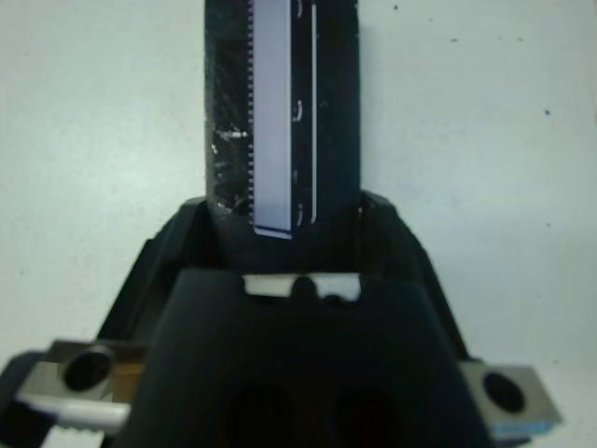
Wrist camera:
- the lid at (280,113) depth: 9.7 centimetres
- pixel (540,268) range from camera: 12.6 centimetres
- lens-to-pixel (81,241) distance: 11.2 centimetres
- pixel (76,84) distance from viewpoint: 11.5 centimetres
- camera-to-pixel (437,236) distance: 12.4 centimetres
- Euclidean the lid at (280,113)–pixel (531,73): 13.1 centimetres
